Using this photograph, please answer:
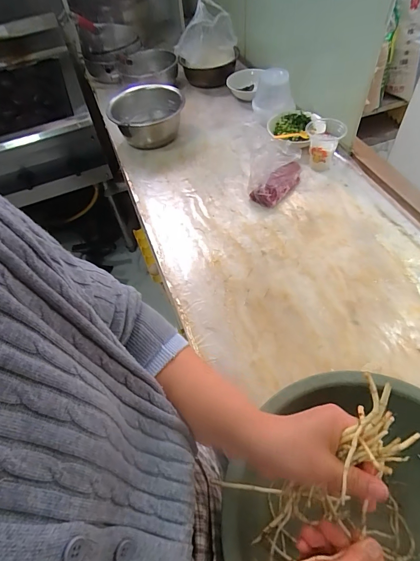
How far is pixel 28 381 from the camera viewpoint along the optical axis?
19.7 cm

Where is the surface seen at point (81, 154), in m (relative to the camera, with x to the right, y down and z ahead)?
(-0.453, -0.445, 1.209)

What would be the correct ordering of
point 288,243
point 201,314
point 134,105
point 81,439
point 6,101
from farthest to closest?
point 6,101
point 134,105
point 288,243
point 201,314
point 81,439

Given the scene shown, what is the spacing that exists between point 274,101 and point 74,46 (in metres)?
1.052

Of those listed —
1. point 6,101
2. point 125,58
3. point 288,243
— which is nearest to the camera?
point 288,243

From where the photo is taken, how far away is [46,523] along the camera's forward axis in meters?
0.186

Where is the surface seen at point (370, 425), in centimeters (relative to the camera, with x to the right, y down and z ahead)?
(14.0, 12.6, 29.8)

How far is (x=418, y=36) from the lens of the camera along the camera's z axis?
1572 mm

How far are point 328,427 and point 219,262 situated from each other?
429mm

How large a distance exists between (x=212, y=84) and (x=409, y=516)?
1164 mm

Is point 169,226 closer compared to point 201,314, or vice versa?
point 201,314

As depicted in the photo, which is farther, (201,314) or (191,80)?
(191,80)

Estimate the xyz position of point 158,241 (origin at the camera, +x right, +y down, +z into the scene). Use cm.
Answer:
(-11.1, -8.4, 74.4)

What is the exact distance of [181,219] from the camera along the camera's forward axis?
2.550 feet

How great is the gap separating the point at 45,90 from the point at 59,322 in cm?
138.2

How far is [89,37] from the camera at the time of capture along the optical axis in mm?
1164

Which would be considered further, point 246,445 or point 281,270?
point 281,270

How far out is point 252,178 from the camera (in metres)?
0.802

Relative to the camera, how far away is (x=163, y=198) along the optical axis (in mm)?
820

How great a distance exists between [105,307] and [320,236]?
51.8 cm

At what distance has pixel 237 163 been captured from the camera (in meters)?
0.874

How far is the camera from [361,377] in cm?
41.8

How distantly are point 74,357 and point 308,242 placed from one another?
1.828ft
